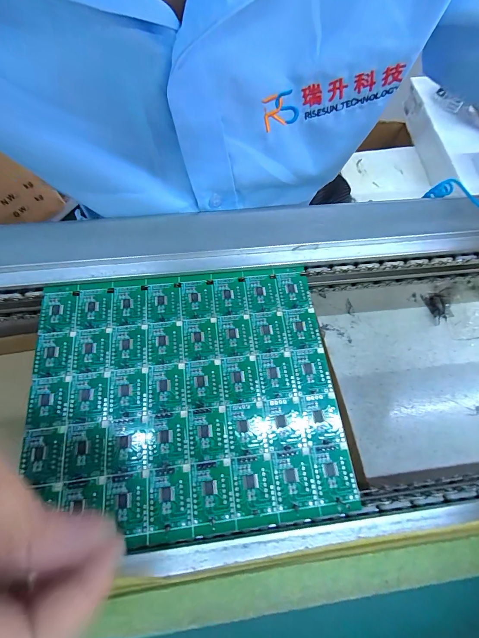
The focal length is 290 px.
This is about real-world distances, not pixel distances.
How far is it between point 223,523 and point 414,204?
243 mm

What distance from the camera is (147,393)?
0.169m

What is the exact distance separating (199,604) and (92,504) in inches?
2.67

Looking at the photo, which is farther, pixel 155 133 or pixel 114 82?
pixel 155 133

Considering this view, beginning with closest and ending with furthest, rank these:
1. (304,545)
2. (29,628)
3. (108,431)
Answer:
(29,628), (304,545), (108,431)

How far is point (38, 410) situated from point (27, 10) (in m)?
0.198

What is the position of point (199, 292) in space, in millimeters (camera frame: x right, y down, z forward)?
(-27, -18, 195)

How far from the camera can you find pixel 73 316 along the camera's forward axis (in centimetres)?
18.4

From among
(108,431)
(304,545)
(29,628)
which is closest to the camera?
(29,628)

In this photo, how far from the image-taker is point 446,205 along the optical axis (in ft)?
0.713

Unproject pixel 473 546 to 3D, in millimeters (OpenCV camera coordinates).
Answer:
(107, 105, 134)

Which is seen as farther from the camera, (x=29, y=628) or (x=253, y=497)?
(x=253, y=497)

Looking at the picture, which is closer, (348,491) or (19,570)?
(19,570)

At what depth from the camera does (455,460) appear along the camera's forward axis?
255 mm

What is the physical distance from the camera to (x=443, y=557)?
0.436 feet

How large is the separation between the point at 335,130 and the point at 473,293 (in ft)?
0.840

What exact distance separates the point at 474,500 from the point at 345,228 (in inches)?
6.99

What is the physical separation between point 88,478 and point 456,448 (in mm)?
294

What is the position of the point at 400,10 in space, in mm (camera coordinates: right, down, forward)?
(79, -152, 144)

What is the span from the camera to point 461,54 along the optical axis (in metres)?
0.170

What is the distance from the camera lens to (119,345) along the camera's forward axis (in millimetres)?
179

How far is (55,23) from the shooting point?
13.8cm

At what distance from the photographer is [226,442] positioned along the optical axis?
0.530 feet
